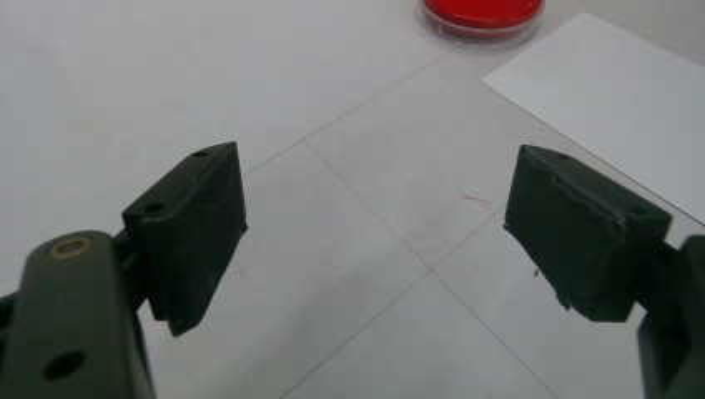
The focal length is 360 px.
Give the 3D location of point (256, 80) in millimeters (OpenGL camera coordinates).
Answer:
(-57, 71, -213)

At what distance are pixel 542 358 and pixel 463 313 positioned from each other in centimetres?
3.1

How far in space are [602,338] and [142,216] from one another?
155mm

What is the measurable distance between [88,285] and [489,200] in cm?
15.1

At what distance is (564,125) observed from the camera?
0.617 feet

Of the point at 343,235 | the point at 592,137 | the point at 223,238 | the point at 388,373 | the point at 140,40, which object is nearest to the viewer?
the point at 223,238

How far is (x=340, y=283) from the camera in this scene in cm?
14.6

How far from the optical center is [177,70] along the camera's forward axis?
0.720 feet

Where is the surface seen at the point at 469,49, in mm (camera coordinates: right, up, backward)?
(73, 94, -224)

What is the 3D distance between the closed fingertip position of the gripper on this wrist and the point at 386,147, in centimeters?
8.0

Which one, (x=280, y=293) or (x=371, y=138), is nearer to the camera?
(x=280, y=293)

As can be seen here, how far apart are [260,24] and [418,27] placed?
0.106 metres

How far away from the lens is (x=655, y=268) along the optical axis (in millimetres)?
67

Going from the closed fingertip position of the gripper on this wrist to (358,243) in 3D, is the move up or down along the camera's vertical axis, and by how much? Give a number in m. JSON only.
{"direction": "down", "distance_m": 0.023}

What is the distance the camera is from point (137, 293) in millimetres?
70

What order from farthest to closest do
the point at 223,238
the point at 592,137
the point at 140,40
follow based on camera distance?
the point at 140,40 > the point at 592,137 > the point at 223,238

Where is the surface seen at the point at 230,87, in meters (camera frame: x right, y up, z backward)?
(-0.072, 0.066, -0.211)

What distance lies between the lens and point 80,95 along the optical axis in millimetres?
209

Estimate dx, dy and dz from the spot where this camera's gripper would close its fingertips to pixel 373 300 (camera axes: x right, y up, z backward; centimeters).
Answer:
(0.3, -4.4, -3.4)

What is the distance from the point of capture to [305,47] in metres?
0.229

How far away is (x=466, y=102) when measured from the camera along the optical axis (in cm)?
19.9

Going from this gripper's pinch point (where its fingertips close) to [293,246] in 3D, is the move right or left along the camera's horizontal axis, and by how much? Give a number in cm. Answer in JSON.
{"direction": "left", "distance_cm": 3.0}

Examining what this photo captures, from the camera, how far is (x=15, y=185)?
174 mm

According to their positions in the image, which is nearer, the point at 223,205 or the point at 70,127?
the point at 223,205

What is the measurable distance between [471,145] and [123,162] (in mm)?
176

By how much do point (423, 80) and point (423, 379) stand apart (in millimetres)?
158

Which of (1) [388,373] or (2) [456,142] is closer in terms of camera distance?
(1) [388,373]
